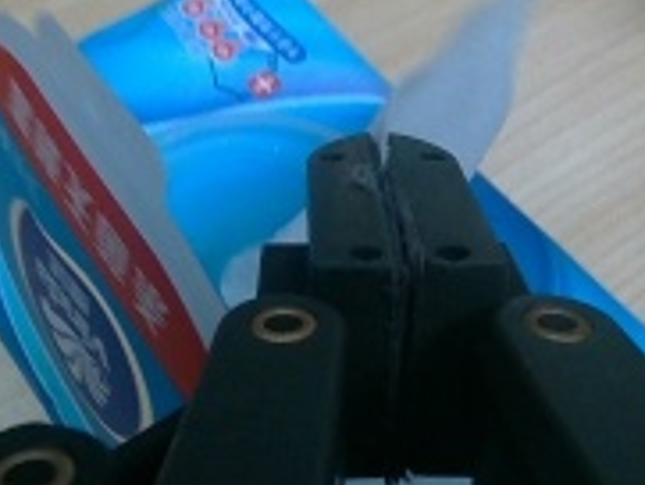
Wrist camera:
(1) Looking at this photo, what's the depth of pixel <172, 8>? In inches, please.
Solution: It's about 7.6 inches away.
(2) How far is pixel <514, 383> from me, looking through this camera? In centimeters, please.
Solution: Its depth is about 6.9 centimeters.
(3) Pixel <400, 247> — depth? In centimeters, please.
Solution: 8.8 centimeters, roughly.
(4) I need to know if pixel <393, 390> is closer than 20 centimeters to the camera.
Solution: Yes
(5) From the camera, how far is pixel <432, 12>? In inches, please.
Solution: 11.0 inches from the camera.
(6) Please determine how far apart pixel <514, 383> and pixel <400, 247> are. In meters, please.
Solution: Just about 0.023 meters.
